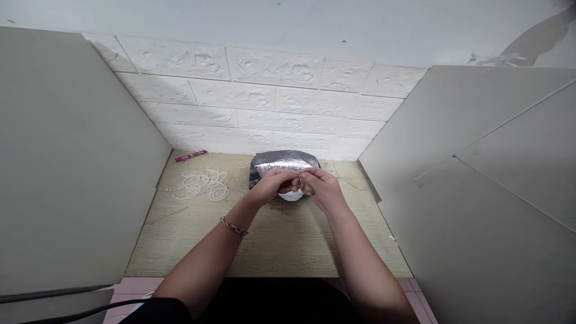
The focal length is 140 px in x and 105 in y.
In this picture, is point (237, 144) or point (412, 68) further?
point (237, 144)

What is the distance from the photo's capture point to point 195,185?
382 mm

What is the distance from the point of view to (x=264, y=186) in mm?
228

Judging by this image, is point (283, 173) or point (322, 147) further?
point (322, 147)

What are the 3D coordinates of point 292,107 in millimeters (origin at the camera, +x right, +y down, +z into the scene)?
(16, -189, 371)

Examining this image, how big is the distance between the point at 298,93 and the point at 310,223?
403 millimetres

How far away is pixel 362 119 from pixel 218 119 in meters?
0.40

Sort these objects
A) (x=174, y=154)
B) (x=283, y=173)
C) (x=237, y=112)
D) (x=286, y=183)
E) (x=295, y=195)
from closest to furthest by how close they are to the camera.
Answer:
(x=283, y=173), (x=286, y=183), (x=295, y=195), (x=237, y=112), (x=174, y=154)

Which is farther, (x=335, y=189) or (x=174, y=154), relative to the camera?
(x=174, y=154)

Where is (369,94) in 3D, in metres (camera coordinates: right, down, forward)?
(0.197, -0.216, 0.339)

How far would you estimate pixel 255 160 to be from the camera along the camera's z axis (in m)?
0.47

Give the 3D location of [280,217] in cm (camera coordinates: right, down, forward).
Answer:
(-1.2, 16.8, 32.8)

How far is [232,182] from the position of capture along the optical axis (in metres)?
0.40

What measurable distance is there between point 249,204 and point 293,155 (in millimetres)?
294

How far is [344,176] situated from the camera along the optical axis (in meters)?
0.47

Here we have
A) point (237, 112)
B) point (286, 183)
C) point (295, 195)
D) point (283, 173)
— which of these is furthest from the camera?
point (237, 112)

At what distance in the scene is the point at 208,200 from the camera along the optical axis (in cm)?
34.9

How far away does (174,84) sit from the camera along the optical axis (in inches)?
12.83

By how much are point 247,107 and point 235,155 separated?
8.79 inches

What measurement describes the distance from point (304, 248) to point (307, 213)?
3.50 inches

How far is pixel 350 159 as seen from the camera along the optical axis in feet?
1.76

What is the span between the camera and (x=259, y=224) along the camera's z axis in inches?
12.30

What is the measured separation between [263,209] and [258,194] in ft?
0.47
